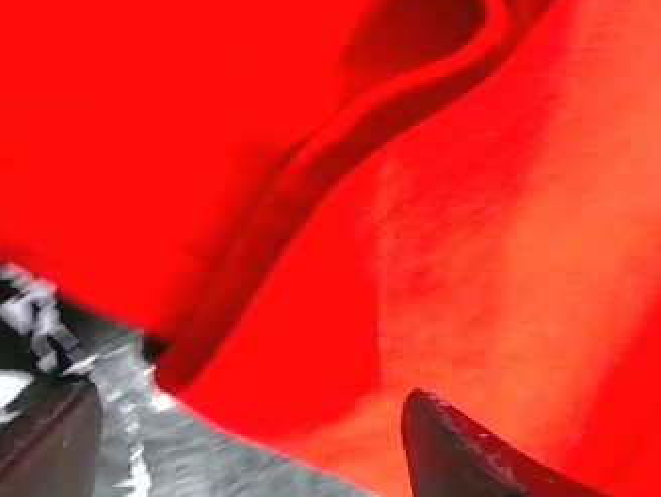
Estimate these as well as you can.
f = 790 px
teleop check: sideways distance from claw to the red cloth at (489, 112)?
The arm's lateral step to align the jaws with the red cloth at (489, 112) is 42 mm right.
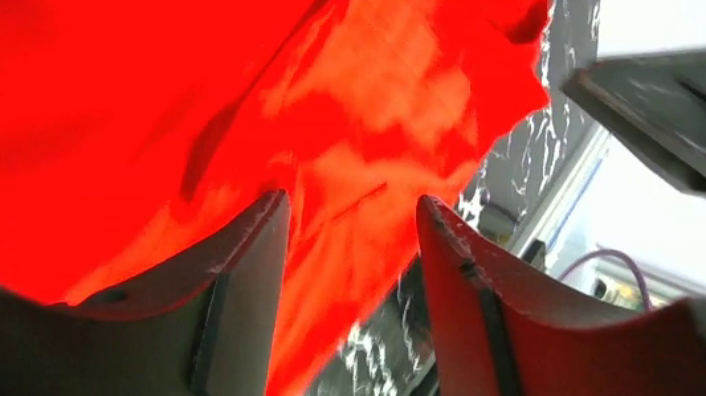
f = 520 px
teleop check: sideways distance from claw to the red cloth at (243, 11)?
The arm's lateral step to align the jaws with the red cloth at (243, 11) is 36 mm left.
